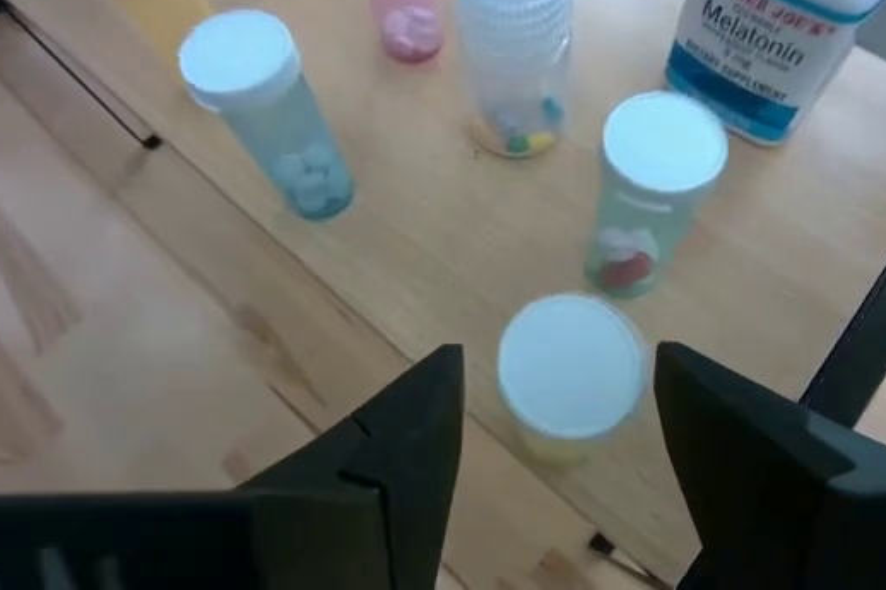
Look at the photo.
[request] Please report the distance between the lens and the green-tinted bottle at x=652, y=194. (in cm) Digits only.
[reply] 11.4
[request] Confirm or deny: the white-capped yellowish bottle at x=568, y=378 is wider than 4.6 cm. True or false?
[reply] False
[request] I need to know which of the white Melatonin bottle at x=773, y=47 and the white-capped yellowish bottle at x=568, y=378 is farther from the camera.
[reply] white Melatonin bottle
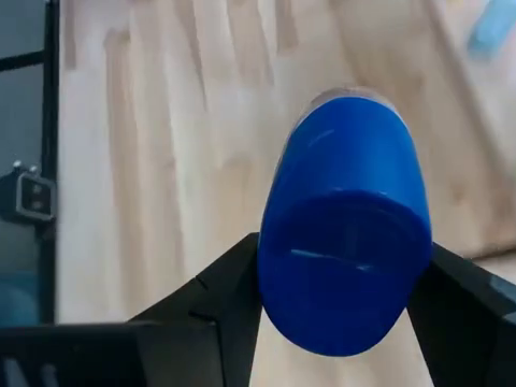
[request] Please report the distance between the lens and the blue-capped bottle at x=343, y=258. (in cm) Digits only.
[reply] 7.7
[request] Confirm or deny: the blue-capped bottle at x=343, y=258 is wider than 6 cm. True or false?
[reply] False
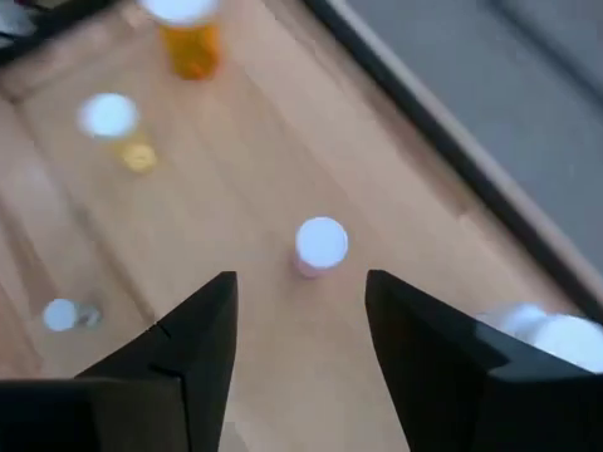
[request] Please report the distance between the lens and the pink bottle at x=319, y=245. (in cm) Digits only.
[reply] 20.8
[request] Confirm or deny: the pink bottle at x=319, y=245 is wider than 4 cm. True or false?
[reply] False
